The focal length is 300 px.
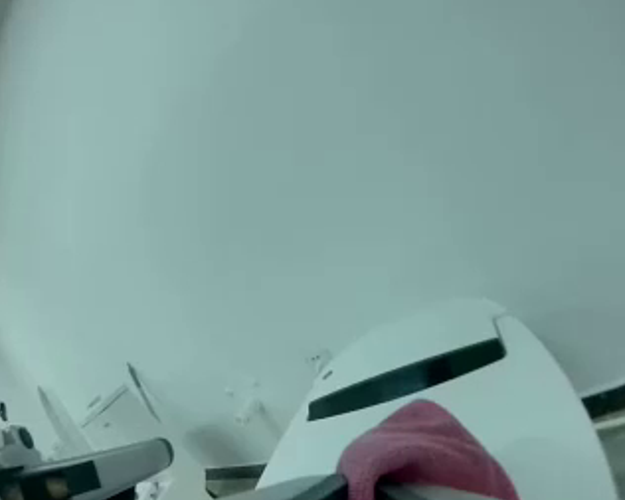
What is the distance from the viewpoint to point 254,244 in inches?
29.10

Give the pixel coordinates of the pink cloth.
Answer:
[412, 439]

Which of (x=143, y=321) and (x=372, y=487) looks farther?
(x=143, y=321)

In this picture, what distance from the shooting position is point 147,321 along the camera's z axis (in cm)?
100.3

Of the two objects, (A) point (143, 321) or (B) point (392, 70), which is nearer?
(B) point (392, 70)

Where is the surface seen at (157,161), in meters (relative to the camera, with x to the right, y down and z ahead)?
(-0.412, -0.249, 0.791)

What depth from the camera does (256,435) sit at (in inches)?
38.12

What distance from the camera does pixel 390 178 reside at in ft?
1.89

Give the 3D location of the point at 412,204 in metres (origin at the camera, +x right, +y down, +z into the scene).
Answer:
(0.190, -0.093, 0.570)

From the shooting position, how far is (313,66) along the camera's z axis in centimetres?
58.0

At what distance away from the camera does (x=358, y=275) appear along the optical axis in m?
0.65

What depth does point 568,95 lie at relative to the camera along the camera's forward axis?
407mm

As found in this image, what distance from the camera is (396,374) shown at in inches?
13.66

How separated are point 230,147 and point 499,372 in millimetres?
685

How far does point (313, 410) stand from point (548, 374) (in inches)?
12.92

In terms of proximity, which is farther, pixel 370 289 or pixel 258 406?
pixel 258 406

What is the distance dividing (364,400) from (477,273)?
36.1 cm

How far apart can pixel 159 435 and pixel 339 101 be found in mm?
1029
